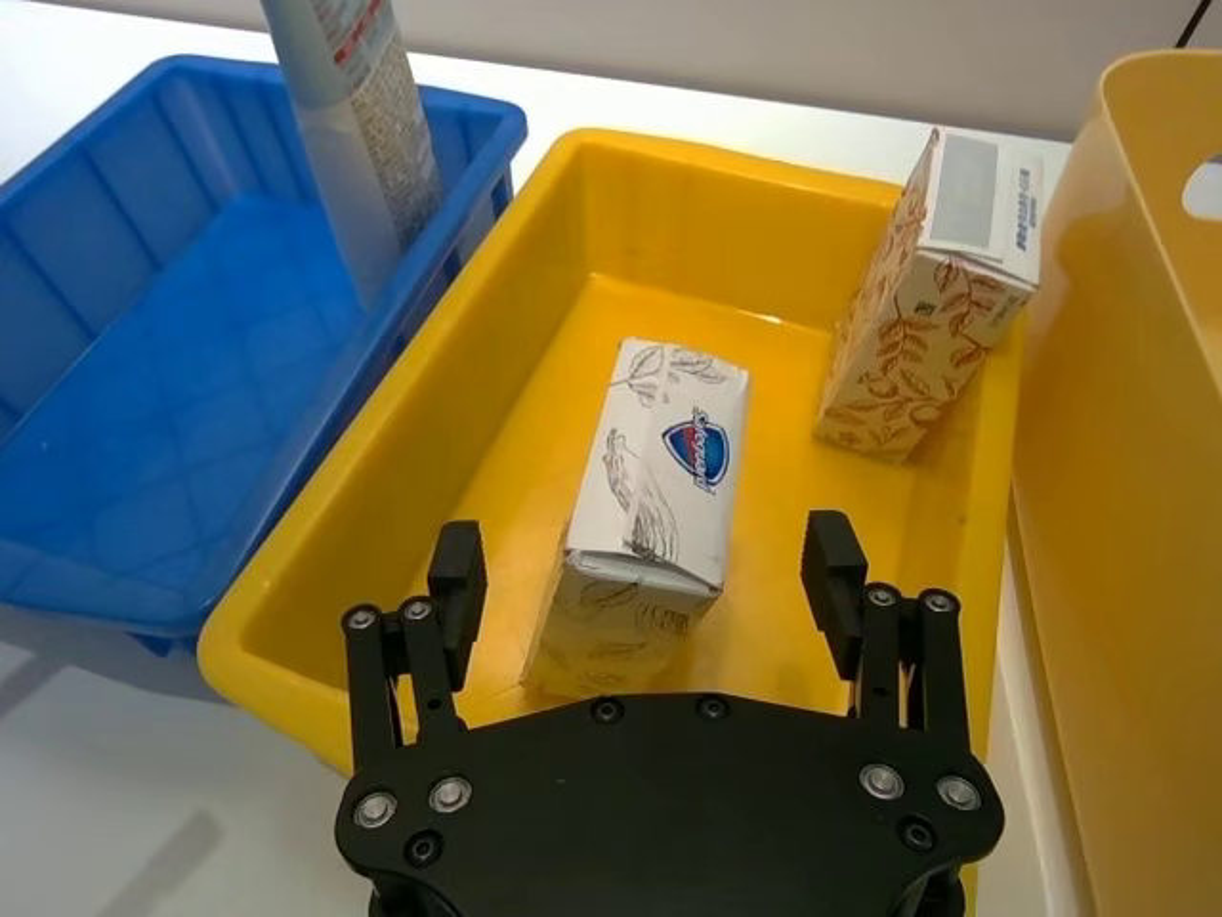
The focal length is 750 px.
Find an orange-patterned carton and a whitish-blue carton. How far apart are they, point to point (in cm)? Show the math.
Orange-patterned carton: pixel (934, 295), depth ≈ 20.9 cm
Whitish-blue carton: pixel (659, 488), depth ≈ 15.3 cm
Difference in the image plane ≈ 9.5 cm
Depth difference = 20.9 - 15.3 = 5.6 cm
Straight-line distance = √(difference in the image plane² + depth difference²) = √(9.5² + 5.6²) = 11.0 cm
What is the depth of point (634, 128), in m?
0.387
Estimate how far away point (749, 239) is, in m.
0.288
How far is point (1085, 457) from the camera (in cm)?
20.9
